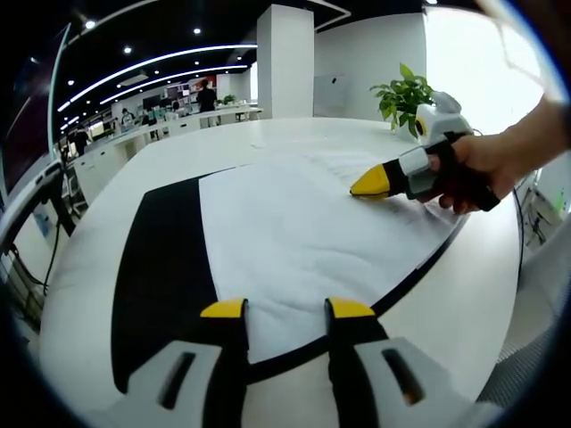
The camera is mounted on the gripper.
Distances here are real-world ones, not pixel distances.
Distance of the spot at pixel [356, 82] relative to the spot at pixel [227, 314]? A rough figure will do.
333 cm
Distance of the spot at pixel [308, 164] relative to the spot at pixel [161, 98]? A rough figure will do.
590 cm
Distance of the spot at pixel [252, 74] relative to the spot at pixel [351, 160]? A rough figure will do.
713 cm
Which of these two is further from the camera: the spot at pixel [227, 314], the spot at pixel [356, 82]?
The spot at pixel [356, 82] is farther.
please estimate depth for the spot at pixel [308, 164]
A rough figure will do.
About 31 cm from the camera.
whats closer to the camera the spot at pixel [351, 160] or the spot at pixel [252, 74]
Closer: the spot at pixel [351, 160]
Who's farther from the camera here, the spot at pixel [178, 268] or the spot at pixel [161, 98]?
Farther: the spot at pixel [161, 98]
